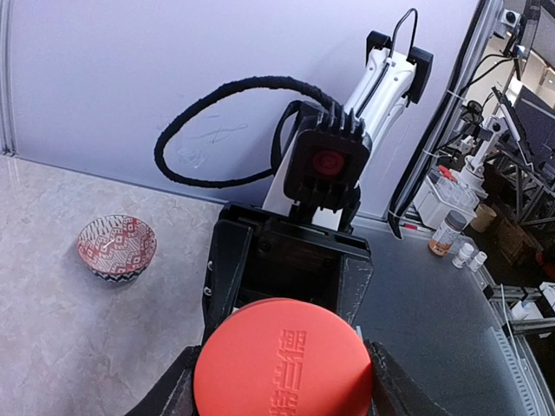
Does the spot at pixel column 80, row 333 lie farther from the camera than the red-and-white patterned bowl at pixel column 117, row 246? No
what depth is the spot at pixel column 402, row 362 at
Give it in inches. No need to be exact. 16in
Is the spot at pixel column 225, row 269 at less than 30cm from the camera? Yes
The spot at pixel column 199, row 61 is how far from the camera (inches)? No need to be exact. 21in
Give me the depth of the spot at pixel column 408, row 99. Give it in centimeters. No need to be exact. 39cm
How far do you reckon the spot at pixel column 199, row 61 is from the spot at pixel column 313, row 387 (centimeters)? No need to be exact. 59cm
